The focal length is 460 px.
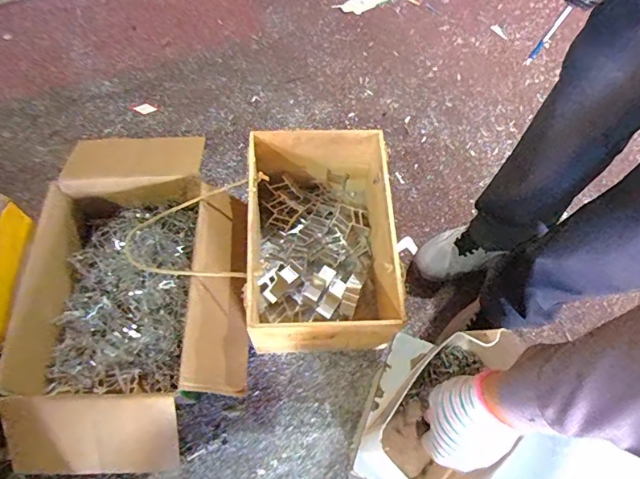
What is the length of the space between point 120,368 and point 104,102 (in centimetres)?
65.5

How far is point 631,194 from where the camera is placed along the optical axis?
1.768ft

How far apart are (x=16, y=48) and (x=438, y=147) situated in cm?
106.5

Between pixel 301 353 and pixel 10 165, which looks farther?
pixel 10 165

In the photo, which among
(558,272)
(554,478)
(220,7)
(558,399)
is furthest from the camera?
(220,7)

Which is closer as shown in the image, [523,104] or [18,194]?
[18,194]

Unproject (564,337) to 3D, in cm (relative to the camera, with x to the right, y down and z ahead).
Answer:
(49.4, 19.7, 93.3)

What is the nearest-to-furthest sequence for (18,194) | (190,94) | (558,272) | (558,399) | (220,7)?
(558,399) < (558,272) < (18,194) < (190,94) < (220,7)

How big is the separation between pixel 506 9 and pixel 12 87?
1.330 meters

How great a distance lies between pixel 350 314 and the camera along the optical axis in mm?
874

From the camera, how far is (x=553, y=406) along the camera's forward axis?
338 mm

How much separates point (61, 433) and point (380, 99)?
966mm

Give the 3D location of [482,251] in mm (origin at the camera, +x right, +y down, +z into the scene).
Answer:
(320, 25, 913)

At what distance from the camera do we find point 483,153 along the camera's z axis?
1.117 m

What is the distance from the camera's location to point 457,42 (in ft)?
4.160

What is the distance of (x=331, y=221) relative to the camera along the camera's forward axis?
97.0 cm

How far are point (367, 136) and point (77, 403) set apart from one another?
652mm

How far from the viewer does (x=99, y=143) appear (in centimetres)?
93.6

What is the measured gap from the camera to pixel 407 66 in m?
1.215

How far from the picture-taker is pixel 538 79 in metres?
1.213

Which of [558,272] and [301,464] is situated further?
[301,464]

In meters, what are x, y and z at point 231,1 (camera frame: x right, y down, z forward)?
(-0.244, -0.662, 1.284)

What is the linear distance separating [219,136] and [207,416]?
626 mm
